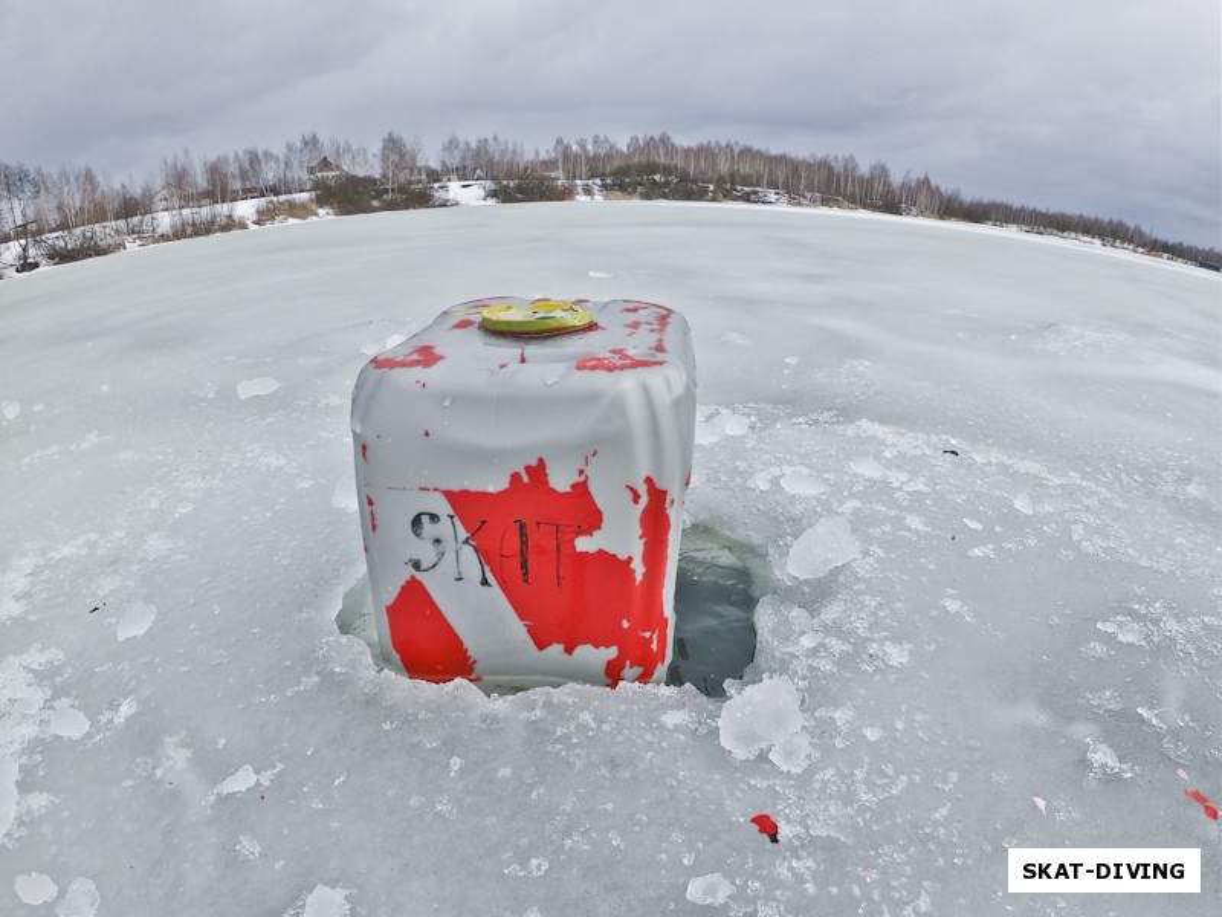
* **the ice hole at (x=695, y=612) depth estimate:** 86 cm
* **the yellow cap on buoy at (x=535, y=318)–the buoy body at (x=526, y=494) distance:** 15 cm
* **estimated depth of the yellow cap on buoy:** 71 cm
* **depth of the buoy body:** 65 cm
